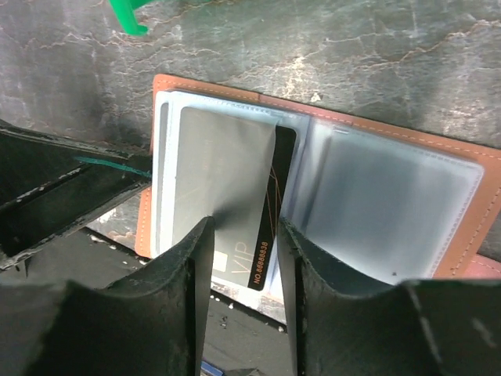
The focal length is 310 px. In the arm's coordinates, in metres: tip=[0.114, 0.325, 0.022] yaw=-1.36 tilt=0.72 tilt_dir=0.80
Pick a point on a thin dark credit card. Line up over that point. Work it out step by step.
Thin dark credit card: pixel (284, 135)
Going straight down, the gripper lands at: (245, 225)
Error right in the picture ≈ 0.018 m
Error up in the picture ≈ 0.044 m
Picture right, in the arm's axes = (cos(yaw), sin(yaw)) = (cos(-1.36), sin(-1.36)) = (0.209, -0.978)
Picture up, in the arm's axes = (-sin(yaw), cos(yaw)) = (0.978, 0.209)
Move = error right · picture right + error up · picture up = 0.018 · (0.209, -0.978) + 0.044 · (0.978, 0.209) = (0.047, -0.008) m
Goal = tip + move = (0.114, 0.325) + (0.047, -0.008) = (0.161, 0.317) m
Distance to move = √(0.047² + (-0.008)²) = 0.048 m
Lined up before moving (within 0.02 m)? 0.048 ≥ 0.02, so no
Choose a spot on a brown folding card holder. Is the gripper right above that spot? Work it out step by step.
Brown folding card holder: pixel (458, 262)
Going straight down, the gripper lands at: (245, 225)
Error right in the picture ≈ 0.091 m
Error up in the picture ≈ -0.005 m
Picture right, in the arm's axes = (cos(yaw), sin(yaw)) = (cos(-1.36), sin(-1.36)) = (0.209, -0.978)
Picture up, in the arm's axes = (-sin(yaw), cos(yaw)) = (0.978, 0.209)
Move = error right · picture right + error up · picture up = 0.091 · (0.209, -0.978) + (-0.005) · (0.978, 0.209) = (0.014, -0.090) m
Goal = tip + move = (0.114, 0.325) + (0.014, -0.090) = (0.128, 0.235) m
Distance to move = √(0.014² + (-0.090)²) = 0.091 m
Lined up (within 0.02 m)? 0.091 ≥ 0.02, so no
